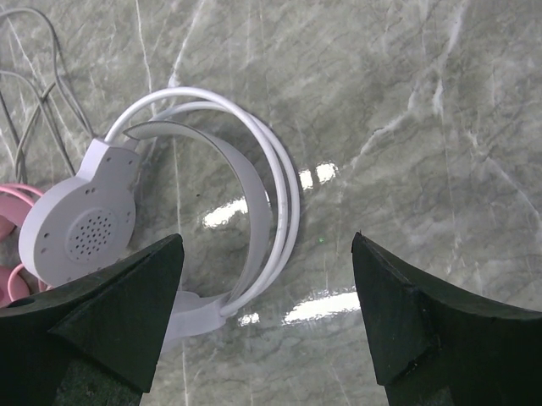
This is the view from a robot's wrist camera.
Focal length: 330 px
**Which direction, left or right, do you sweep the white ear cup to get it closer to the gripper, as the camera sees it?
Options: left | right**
right

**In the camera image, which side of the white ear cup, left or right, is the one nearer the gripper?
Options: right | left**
right

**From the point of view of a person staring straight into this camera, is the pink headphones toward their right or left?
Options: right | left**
right

